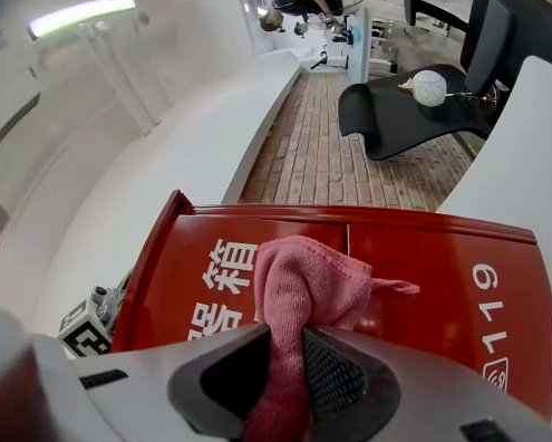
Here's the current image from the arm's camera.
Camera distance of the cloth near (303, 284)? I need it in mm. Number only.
98
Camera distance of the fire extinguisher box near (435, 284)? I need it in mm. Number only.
98
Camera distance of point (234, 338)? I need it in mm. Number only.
73
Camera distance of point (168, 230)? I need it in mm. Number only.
183
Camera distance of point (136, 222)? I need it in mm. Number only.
677
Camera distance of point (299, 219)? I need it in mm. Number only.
160
